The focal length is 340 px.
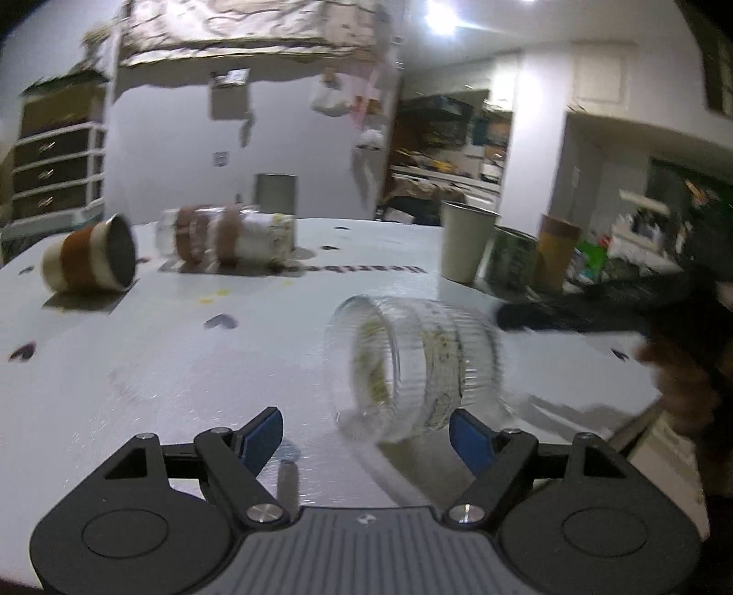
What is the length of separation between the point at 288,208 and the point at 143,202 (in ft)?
3.190

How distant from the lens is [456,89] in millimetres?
2273

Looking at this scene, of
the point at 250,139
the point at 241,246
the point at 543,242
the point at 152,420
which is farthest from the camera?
the point at 250,139

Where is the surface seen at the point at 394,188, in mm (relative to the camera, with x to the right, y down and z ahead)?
(124, -631, 1381)

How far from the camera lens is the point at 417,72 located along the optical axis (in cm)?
259.6

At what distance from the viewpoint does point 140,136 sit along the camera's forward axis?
2.937ft

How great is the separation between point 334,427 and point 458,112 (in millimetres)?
3365

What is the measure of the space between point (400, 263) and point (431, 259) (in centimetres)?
7.5

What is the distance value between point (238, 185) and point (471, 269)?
105.6 cm

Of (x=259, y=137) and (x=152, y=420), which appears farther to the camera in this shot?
(x=259, y=137)

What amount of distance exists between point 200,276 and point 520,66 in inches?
96.55

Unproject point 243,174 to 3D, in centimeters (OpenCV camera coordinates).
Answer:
(-46.4, -60.8, 114.3)

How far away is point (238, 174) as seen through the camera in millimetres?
1137

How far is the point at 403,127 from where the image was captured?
126.47 inches

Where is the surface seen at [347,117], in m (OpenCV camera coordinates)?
(-0.073, -0.866, 1.168)

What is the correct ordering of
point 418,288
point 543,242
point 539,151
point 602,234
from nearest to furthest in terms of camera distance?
point 418,288, point 543,242, point 539,151, point 602,234

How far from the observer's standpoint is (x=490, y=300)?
0.424m

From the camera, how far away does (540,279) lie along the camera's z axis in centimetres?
50.0

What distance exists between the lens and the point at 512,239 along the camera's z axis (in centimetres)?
44.8

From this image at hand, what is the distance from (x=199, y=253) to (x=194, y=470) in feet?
1.171

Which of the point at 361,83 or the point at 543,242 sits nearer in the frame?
the point at 543,242

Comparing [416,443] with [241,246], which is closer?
[416,443]

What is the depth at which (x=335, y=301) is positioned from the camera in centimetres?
35.0
